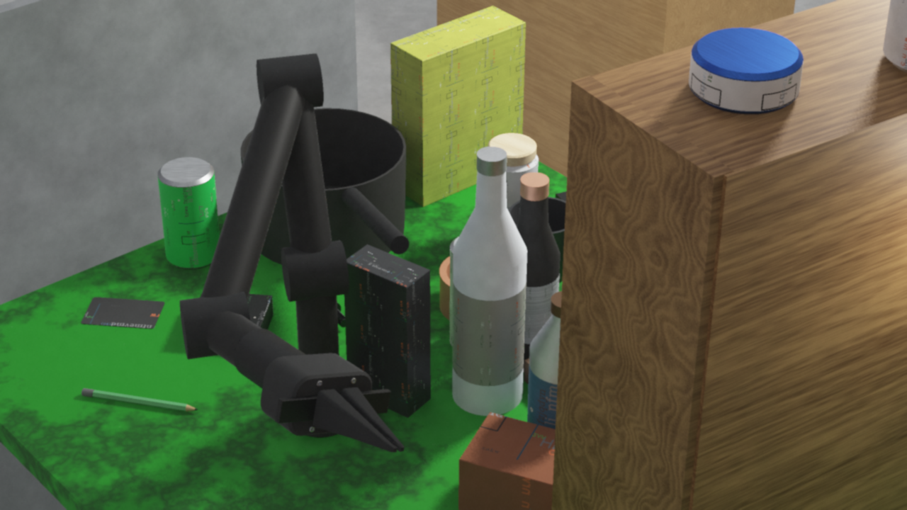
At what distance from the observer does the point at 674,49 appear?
3.499 metres

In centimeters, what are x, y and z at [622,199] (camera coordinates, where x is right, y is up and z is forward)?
(13.1, 4.3, 135.6)

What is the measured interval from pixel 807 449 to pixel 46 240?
1.242 meters

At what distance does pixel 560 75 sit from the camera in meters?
3.755

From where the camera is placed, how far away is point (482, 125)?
7.306 ft

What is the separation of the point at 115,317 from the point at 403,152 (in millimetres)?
394

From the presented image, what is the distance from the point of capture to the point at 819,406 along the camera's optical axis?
1.451 meters

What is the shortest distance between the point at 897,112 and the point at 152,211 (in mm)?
1366

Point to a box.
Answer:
(455, 98)

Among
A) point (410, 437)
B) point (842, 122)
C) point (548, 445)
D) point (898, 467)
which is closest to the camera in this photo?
point (842, 122)

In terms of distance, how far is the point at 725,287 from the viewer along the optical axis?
51.47 inches

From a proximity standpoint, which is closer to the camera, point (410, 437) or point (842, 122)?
point (842, 122)

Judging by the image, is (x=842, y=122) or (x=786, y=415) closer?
(x=842, y=122)

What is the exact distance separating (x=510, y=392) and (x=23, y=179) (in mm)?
798

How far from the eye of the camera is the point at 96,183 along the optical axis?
2.375m

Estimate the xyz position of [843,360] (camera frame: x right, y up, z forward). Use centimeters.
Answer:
(32.1, -8.7, 143.9)

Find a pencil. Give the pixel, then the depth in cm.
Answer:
[137,400], 187.7 cm

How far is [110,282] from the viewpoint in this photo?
2.076m

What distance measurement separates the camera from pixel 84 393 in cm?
188.8
